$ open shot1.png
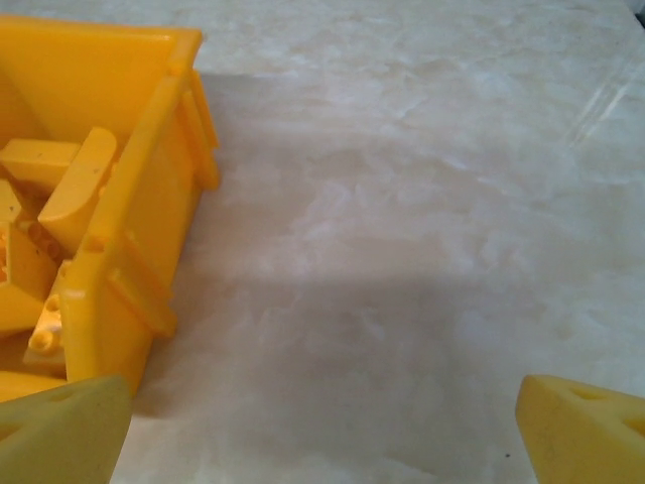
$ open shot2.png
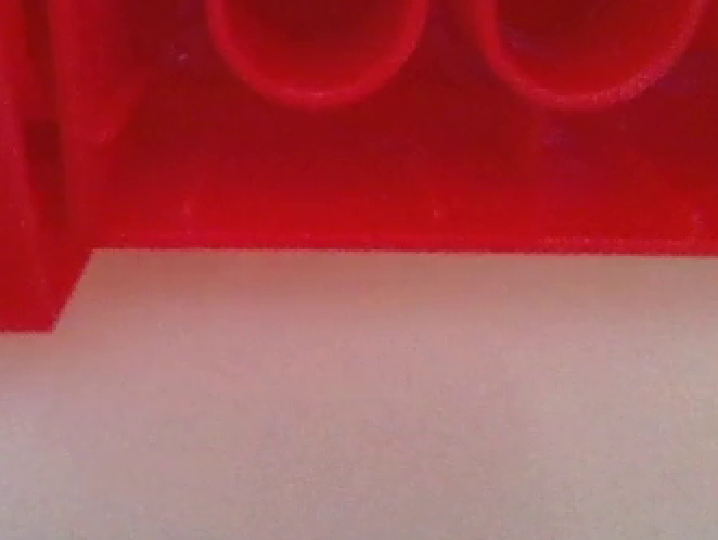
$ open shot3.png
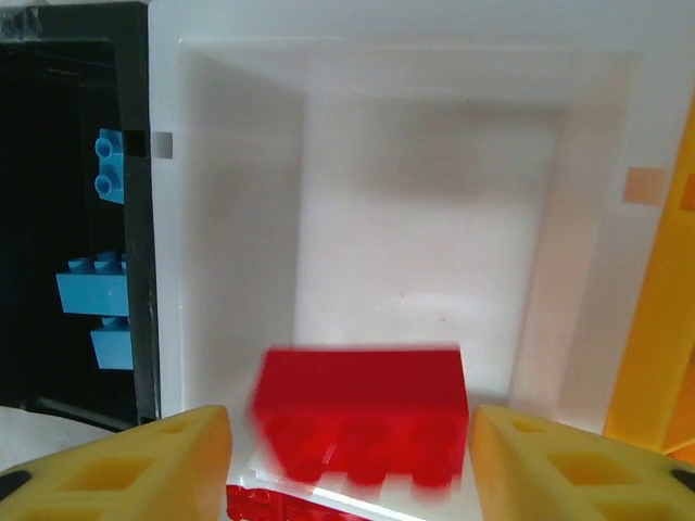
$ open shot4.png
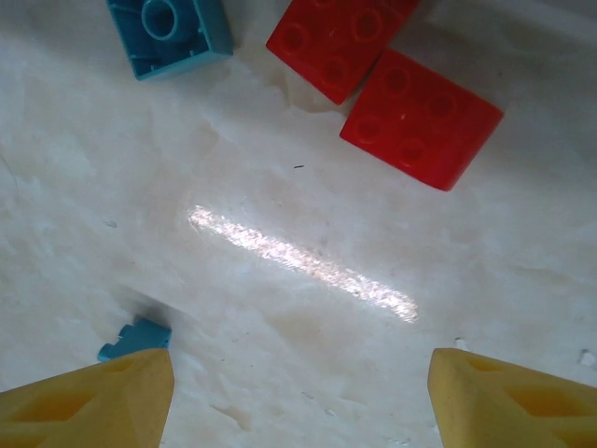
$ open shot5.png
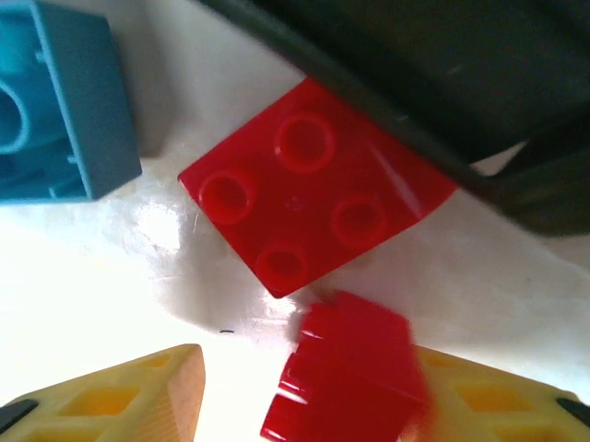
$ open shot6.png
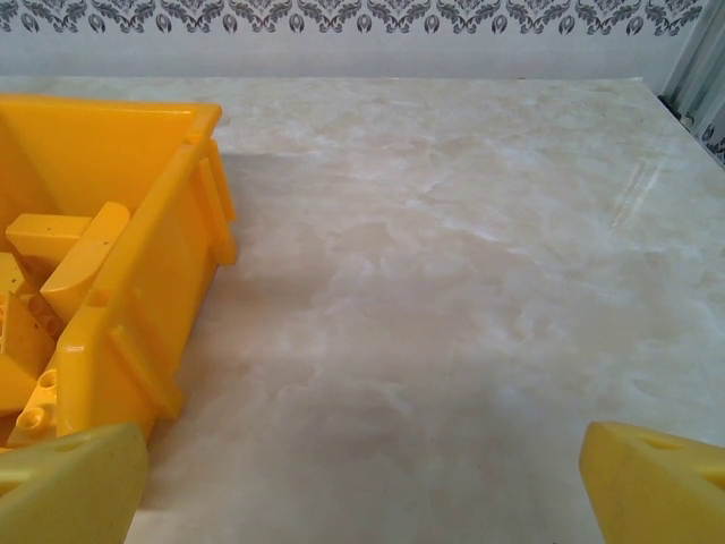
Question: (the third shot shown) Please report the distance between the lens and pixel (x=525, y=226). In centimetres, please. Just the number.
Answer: 16.1

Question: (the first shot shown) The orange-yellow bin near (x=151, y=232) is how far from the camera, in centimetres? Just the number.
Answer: 16.1

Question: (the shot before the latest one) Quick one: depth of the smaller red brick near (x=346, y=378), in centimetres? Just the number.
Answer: 6.7

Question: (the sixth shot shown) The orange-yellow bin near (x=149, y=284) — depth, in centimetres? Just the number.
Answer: 15.8

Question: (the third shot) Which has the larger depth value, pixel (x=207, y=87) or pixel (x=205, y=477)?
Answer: pixel (x=207, y=87)

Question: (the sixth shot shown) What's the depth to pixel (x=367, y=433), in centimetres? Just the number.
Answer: 18.5

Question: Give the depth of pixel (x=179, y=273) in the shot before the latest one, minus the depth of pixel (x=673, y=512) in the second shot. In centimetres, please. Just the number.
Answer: 3.9

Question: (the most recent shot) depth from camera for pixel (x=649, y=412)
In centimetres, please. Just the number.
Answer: 19.1

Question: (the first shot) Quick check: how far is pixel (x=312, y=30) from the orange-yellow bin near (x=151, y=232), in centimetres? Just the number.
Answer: 25.1

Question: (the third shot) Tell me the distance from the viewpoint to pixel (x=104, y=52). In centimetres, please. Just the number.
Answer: 12.3

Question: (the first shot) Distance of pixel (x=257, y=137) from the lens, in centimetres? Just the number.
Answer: 25.9

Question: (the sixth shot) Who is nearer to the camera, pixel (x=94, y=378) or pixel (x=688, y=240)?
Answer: pixel (x=94, y=378)

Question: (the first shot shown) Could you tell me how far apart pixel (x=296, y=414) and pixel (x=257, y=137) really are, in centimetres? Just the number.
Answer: 17.2

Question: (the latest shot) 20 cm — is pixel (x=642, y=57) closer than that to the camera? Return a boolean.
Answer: False

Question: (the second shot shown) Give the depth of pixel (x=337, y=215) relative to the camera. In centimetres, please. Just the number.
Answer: 5.4

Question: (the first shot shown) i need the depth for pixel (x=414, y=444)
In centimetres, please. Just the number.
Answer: 16.3

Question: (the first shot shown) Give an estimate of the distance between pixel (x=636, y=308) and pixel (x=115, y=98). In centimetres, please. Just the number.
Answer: 29.1

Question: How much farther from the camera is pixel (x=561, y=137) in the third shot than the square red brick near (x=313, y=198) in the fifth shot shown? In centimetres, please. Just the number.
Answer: 8.5

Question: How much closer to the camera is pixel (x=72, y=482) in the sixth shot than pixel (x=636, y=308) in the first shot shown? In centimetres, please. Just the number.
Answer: 12.6

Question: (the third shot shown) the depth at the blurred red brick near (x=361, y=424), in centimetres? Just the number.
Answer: 9.2

